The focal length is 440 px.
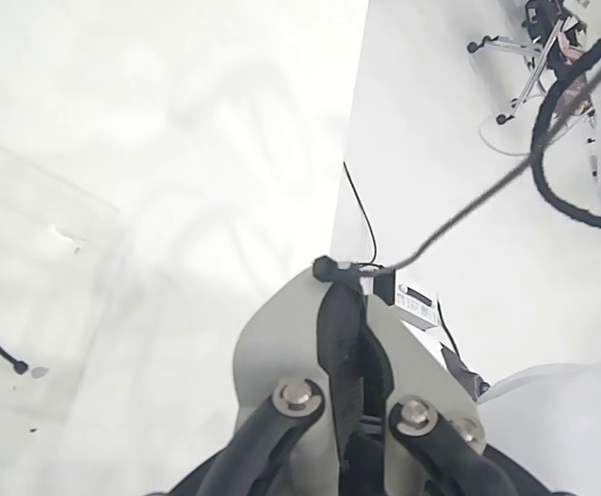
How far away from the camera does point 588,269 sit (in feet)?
9.98

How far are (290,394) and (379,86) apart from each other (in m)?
1.93

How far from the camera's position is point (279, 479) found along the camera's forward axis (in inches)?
3.08

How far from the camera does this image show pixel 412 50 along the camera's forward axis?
2153mm

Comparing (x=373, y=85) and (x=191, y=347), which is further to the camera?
(x=373, y=85)

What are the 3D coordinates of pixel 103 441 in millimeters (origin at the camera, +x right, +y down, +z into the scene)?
(-98, 96, 215)

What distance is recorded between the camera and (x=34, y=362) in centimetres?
20.9

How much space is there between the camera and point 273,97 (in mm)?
379

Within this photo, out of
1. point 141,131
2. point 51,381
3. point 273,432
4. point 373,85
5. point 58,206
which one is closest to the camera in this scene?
point 273,432

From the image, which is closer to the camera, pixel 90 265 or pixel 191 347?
pixel 90 265

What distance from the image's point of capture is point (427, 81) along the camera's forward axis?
2.17 metres

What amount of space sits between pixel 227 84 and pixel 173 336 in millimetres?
195

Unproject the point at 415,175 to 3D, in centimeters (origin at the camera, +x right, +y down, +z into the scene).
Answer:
(49.3, -30.9, 185.8)

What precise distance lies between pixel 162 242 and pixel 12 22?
13.6 centimetres

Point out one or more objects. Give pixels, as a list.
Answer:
- black cable [540, 184]

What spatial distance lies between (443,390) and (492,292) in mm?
2176

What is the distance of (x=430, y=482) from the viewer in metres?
0.07

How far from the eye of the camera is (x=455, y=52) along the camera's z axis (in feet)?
8.14
